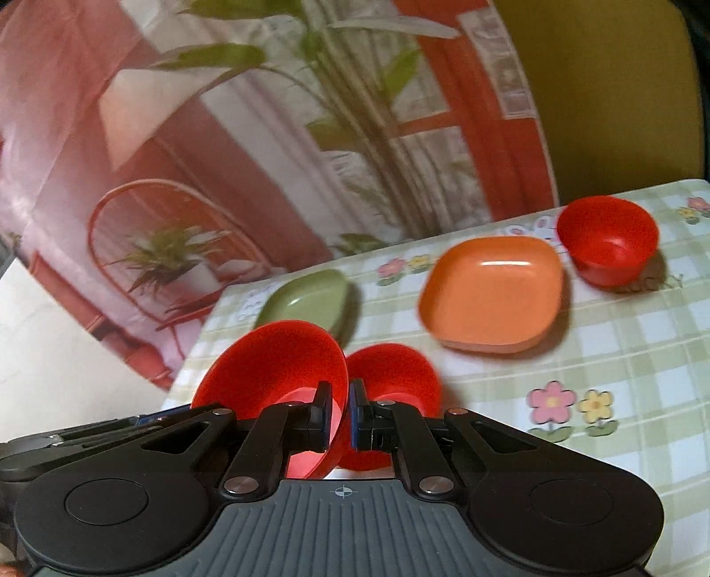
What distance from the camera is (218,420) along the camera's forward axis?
8.3cm

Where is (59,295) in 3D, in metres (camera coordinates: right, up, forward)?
(-0.825, 0.050, 0.721)

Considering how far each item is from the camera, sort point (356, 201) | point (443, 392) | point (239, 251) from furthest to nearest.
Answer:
point (239, 251) > point (356, 201) > point (443, 392)

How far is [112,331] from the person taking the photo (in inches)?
32.58

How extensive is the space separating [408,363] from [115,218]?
61.4 cm

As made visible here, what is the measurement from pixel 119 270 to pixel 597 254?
0.878 metres

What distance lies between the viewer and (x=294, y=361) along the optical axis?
0.695ft

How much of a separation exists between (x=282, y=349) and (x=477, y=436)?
0.512ft

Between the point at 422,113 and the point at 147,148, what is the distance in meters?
0.418

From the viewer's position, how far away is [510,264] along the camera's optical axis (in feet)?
1.095

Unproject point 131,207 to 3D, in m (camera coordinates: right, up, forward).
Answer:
(-0.394, 0.197, 0.518)

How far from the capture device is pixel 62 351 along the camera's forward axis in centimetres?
87.1

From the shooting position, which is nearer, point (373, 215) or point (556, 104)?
point (556, 104)

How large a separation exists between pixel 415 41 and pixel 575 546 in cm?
43.5

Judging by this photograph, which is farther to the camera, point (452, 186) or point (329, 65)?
point (452, 186)

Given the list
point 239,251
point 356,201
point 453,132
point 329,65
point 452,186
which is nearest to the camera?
point 329,65

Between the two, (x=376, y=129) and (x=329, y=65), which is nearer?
(x=329, y=65)

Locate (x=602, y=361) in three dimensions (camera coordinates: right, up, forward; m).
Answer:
(0.224, -0.042, 0.220)

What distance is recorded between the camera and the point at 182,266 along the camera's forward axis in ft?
2.140

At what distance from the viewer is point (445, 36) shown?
0.272 m

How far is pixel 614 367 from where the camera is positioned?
0.210 metres

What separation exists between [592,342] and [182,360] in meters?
0.947

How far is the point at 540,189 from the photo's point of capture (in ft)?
1.260
